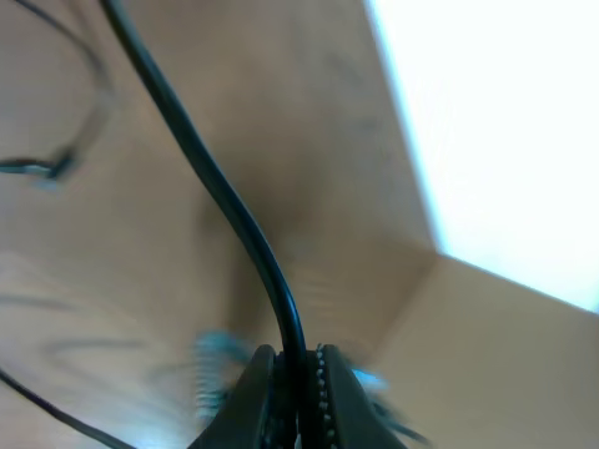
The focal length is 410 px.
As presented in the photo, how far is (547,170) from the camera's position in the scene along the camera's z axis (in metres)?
0.601

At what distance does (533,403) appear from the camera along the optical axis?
0.797 meters

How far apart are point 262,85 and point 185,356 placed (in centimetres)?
36.2

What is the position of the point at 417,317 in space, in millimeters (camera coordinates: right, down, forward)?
(291, 230, 1000)

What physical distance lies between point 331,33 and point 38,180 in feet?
1.241

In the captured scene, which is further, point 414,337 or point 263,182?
point 414,337

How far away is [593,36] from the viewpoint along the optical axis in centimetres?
41.3

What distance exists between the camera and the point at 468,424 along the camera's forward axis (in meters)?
0.828

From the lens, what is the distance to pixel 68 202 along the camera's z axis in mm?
368

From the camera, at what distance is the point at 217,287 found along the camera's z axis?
539mm

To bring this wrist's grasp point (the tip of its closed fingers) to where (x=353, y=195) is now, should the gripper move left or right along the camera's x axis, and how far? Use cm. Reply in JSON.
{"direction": "right", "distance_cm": 9.2}

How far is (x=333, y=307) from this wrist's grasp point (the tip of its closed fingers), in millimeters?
685

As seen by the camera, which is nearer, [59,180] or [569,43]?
[59,180]

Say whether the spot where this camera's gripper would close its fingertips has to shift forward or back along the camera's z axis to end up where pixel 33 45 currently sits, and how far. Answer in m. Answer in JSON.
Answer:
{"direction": "forward", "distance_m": 0.214}

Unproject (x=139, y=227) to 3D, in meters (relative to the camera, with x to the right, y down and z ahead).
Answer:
(-0.169, 0.003, 0.427)

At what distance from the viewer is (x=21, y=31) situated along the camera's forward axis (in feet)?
0.989

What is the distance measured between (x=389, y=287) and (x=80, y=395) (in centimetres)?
64.4

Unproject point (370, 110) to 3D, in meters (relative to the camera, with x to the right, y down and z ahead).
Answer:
(0.109, -0.177, 0.630)

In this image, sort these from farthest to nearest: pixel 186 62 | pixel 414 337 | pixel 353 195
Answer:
pixel 414 337
pixel 353 195
pixel 186 62

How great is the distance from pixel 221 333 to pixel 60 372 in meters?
0.208

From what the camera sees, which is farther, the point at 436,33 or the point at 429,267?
the point at 429,267

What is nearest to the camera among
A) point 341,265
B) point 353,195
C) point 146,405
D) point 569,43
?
point 569,43

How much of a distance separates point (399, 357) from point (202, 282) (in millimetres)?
629

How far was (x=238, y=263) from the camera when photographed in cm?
54.9

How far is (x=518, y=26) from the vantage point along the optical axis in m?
0.455

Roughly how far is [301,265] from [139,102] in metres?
0.356

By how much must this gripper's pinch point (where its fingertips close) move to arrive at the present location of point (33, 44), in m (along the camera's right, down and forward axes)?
(-0.204, -0.173, 0.214)
